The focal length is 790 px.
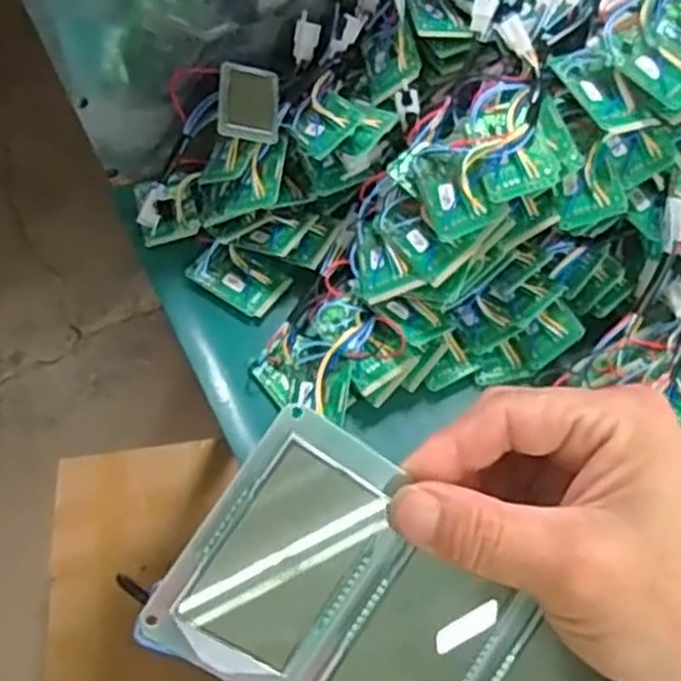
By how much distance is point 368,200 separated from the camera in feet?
2.074

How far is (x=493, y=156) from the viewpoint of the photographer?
560 mm

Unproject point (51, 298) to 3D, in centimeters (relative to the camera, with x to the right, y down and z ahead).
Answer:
(-59.6, -8.8, 164.4)

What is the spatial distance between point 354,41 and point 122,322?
1.093 metres

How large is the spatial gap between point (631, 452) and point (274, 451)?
0.316ft

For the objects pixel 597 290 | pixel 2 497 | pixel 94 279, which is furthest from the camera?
pixel 94 279

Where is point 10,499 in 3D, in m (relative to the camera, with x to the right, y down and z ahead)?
(-0.596, 0.286, 1.460)

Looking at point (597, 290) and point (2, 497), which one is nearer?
point (597, 290)

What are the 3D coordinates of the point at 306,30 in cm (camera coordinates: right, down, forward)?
(-2.9, -26.3, 65.8)

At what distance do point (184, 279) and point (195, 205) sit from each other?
71mm

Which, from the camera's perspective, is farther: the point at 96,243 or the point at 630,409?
the point at 96,243

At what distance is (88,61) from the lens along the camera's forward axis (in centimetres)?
79.4

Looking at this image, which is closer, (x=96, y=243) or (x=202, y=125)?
(x=202, y=125)

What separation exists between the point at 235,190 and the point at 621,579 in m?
0.511

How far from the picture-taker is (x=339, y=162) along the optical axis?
0.635 m

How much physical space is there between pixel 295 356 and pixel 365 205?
0.133m

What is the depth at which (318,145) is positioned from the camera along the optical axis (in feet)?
2.005

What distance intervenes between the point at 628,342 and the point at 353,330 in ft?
0.681

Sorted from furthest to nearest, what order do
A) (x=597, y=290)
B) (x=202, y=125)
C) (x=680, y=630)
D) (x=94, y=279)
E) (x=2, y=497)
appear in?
(x=94, y=279), (x=2, y=497), (x=202, y=125), (x=597, y=290), (x=680, y=630)

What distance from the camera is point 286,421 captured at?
22.2cm

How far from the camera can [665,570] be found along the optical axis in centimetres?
20.1

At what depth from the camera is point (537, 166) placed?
553 millimetres

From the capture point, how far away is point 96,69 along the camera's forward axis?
31.38 inches
